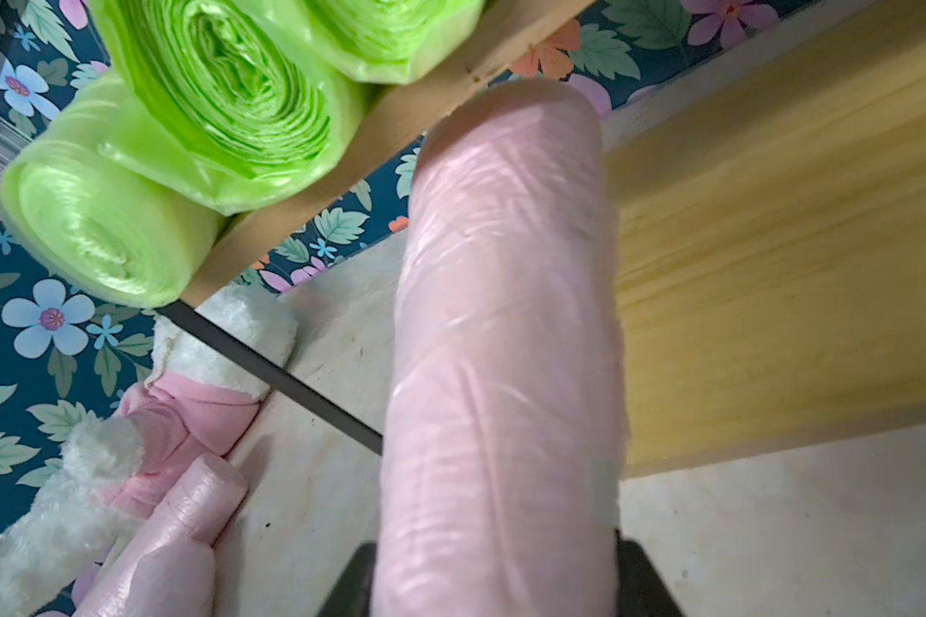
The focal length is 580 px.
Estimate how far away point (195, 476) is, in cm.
44.0
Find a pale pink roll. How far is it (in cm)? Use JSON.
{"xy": [493, 595], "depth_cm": 7.3}
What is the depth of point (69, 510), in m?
0.461
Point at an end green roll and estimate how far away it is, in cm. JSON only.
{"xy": [104, 226], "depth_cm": 14.3}
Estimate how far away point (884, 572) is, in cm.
16.4
